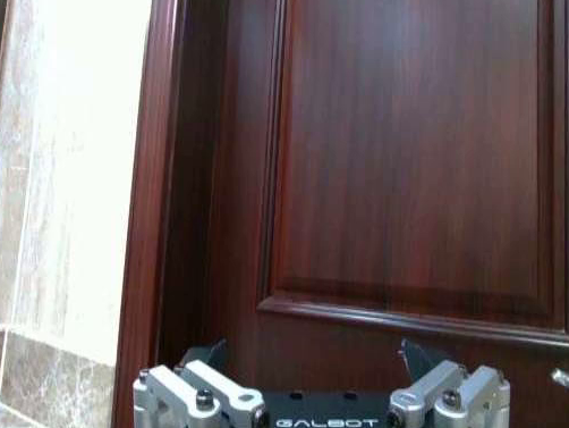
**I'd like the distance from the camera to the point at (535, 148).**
41.6 centimetres.

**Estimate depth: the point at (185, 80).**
61.5 centimetres.

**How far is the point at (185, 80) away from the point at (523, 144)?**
49.2 centimetres.

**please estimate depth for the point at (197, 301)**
62.3 centimetres.

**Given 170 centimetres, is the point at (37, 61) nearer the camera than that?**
Yes.

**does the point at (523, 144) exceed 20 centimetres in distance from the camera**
Yes.

